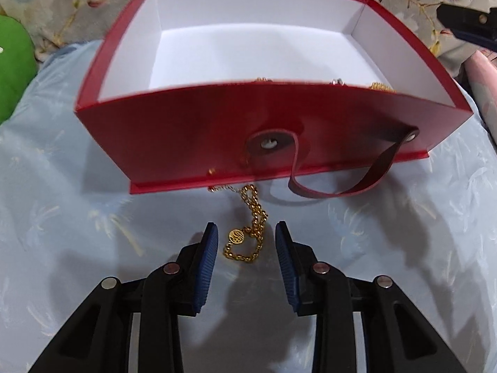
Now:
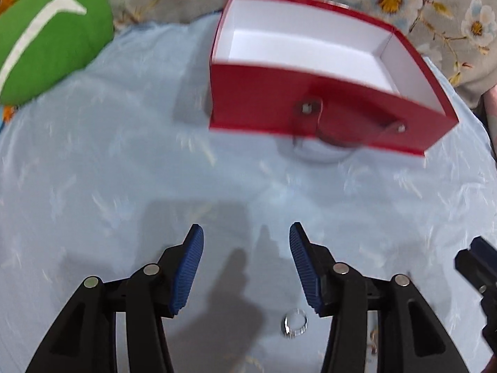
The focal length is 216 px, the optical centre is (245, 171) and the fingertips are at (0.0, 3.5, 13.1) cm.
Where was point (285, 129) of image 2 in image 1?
[240, 171]
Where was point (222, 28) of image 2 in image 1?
[120, 40]
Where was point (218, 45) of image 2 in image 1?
[110, 69]
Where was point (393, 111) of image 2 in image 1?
[396, 116]
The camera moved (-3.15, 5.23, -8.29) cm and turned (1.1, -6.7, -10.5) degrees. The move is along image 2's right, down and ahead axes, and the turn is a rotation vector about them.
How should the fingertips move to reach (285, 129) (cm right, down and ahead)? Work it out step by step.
Match in image 1: (240, 171)
Lens distortion: small
Without the rotation = (240, 171) rotated by (-1.1, 6.7, 10.5) degrees = (265, 177)
Shift in y = 177 − 129 = 48 px
Pixels from centre = 177 − 171 = 6 px
Depth = (focal length × move down − pixels from centre × move ahead) ÷ shift = (216 × 5.23 − 6 × (-8.29)) ÷ 48 = (1129.68 − (-49.74)) ÷ 48 = 1179.42 ÷ 48 = 24.6 cm
Right of the camera ≈ 4.7 cm
Down from the camera ≈ -4.9 cm
Offset = (right, down, depth) − fingertips = (4.7, -4.9, 24.6) − (0.0, 3.5, 13.1) = (4.7, -8.4, 11.5) cm
Would closing now pinch that exact spot? no
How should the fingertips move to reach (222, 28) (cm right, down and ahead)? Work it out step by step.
Match in image 1: (120, 40)
Lens distortion: too large to triangulate
Depth ≈ 21.6 cm
Right of the camera ≈ -2.8 cm
Down from the camera ≈ -17.1 cm
Offset = (right, down, depth) − fingertips = (-2.8, -17.1, 21.6) − (0.0, 3.5, 13.1) = (-2.8, -20.6, 8.5) cm
Would closing now pinch that exact spot? no
